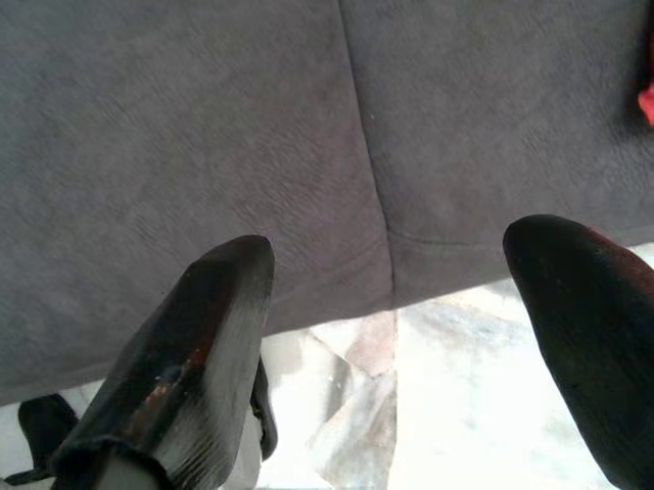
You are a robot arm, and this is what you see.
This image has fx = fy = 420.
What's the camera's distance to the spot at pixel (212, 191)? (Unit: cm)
22.1 centimeters
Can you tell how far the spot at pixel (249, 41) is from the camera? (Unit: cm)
22.4 centimeters
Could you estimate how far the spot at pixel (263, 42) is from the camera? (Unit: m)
0.225 meters
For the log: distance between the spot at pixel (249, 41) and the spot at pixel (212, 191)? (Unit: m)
0.084 meters
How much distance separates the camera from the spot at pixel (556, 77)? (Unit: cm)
23.4 centimeters
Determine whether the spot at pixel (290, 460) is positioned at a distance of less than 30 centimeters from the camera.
nope
